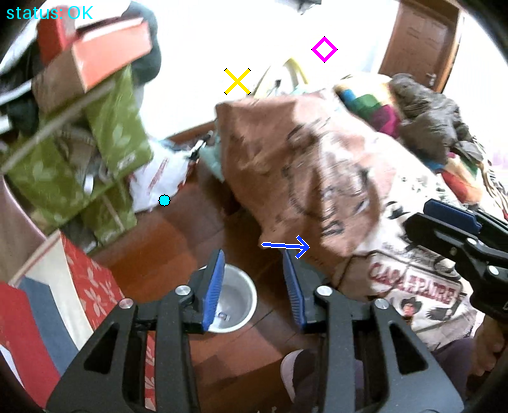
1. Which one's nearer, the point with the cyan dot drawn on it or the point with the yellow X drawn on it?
The point with the cyan dot drawn on it
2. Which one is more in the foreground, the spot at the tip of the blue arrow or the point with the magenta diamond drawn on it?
The spot at the tip of the blue arrow
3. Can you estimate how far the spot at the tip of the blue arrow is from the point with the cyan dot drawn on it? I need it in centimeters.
65.8 centimetres
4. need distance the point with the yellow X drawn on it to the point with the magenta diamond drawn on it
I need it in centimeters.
91.5 centimetres
